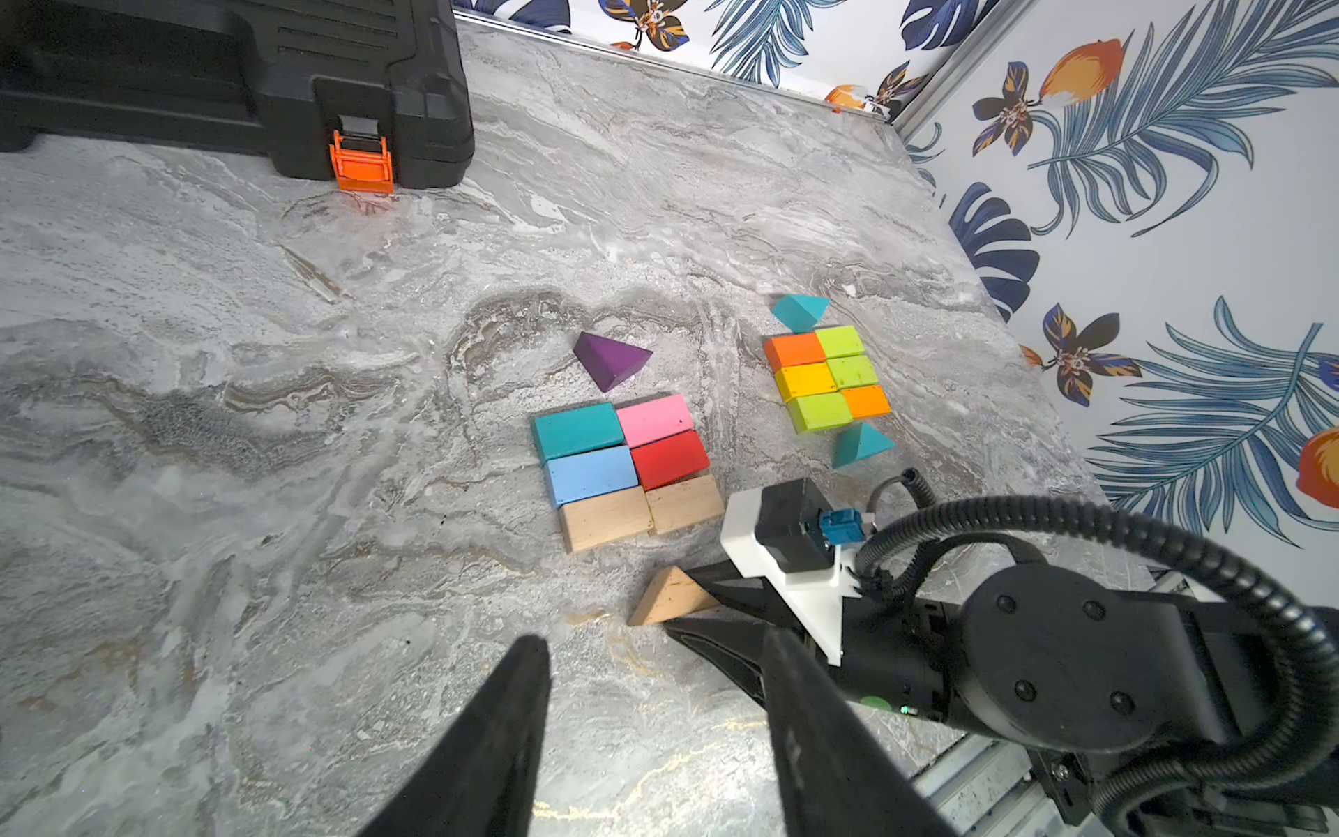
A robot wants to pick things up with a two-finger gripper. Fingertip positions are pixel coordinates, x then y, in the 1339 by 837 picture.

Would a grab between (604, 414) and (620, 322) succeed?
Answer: No

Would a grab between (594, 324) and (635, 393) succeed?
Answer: Yes

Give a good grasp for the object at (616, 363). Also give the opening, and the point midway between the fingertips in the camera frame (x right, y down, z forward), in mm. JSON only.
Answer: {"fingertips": [[599, 329], [628, 393]], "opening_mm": 57, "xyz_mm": [-37, -27, 377]}

